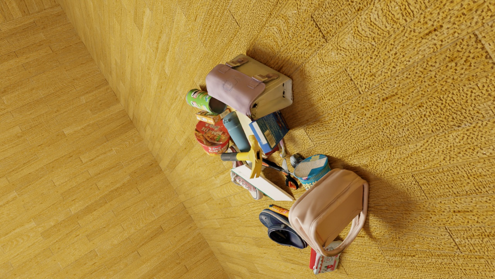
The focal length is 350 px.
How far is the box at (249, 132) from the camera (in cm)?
109.1
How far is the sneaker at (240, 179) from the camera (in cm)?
138.0
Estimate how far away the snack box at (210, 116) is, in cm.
129.6
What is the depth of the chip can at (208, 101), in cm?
129.5
